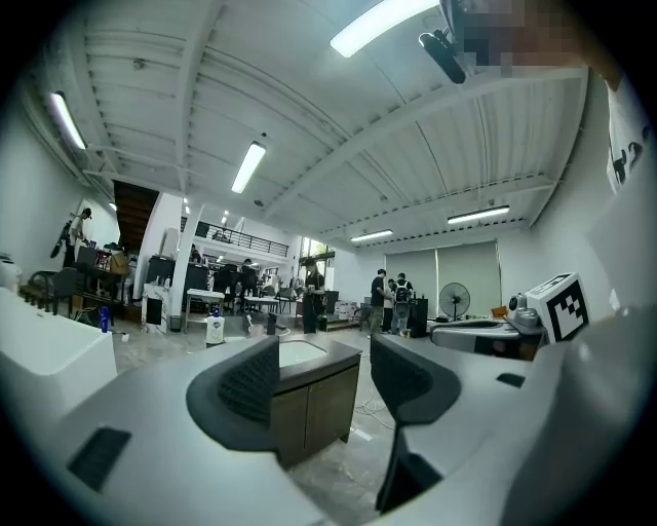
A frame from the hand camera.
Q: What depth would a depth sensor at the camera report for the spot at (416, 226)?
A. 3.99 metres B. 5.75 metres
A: A
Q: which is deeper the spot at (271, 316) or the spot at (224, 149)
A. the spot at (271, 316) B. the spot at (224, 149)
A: B
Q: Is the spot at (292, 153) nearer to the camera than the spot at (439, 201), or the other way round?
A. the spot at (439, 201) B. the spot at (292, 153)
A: B
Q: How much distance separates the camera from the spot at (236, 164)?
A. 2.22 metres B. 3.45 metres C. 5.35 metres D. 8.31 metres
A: A
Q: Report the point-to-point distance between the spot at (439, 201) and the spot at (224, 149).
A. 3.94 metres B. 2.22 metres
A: A
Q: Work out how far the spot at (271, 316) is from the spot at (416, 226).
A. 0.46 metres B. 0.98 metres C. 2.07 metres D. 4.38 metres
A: D
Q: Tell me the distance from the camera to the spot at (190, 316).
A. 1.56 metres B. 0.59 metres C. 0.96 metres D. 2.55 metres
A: D
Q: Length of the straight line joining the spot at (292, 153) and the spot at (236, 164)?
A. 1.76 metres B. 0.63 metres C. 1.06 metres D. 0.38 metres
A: C
